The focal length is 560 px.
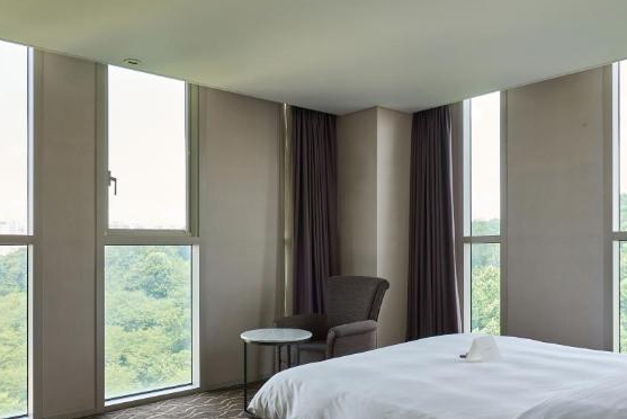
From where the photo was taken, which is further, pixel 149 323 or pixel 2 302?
pixel 149 323

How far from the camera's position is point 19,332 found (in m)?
3.73

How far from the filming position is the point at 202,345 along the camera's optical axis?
4.58 meters

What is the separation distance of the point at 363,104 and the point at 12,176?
3.01 meters

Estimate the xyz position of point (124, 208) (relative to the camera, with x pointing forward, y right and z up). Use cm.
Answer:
(431, -148, 0)

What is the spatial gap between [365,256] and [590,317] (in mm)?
1953

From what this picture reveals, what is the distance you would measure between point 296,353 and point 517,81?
9.44 feet

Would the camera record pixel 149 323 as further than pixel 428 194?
No

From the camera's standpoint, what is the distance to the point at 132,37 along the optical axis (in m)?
3.64

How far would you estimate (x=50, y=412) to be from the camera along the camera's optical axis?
3.75 m

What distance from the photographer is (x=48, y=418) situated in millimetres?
3732

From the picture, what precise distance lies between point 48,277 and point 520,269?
12.1ft

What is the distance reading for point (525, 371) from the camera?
2.82 meters

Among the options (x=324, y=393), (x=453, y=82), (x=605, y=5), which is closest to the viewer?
(x=324, y=393)

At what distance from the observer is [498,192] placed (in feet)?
16.2

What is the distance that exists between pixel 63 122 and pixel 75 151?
22 cm

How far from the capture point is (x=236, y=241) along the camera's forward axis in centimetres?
489

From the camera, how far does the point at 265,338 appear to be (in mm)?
4057

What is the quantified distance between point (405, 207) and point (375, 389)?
127 inches

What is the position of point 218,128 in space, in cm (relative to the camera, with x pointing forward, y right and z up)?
(483, -82, 68)

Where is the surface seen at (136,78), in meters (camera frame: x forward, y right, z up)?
(4.47, -1.40, 1.02)

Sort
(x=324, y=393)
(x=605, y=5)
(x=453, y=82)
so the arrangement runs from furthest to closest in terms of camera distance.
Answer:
(x=453, y=82) > (x=605, y=5) > (x=324, y=393)

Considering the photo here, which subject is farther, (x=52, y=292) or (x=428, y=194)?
(x=428, y=194)
